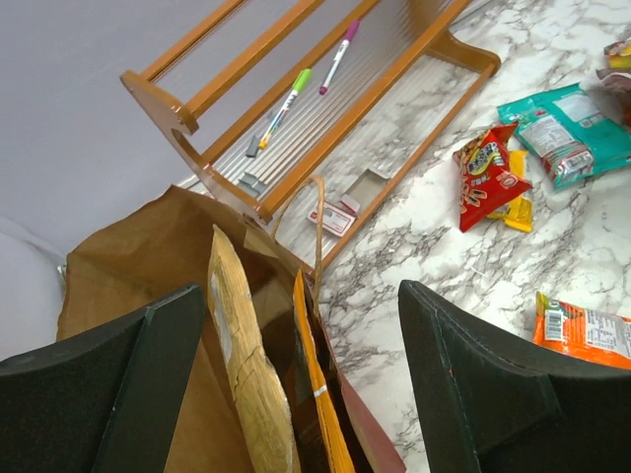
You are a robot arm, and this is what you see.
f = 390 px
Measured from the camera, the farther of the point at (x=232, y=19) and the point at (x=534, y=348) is the point at (x=232, y=19).
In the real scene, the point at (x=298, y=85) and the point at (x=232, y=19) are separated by 11.9 centimeters, point to point.
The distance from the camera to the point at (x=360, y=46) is 55.3 centimeters.
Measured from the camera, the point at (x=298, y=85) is 52.4 centimeters away.
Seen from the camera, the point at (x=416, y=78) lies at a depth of 70.6 centimeters.
